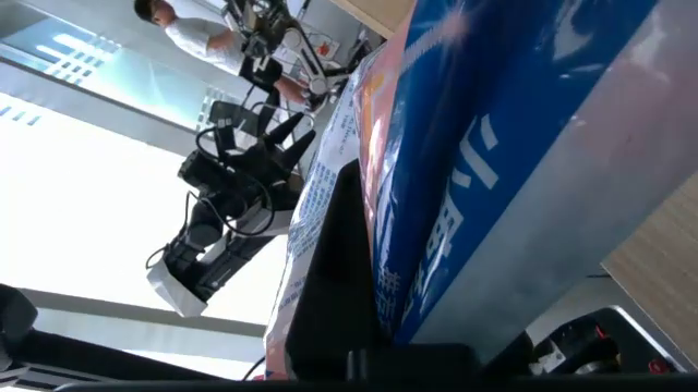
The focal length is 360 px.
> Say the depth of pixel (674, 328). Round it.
29 centimeters
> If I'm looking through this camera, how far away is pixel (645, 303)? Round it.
31 centimeters
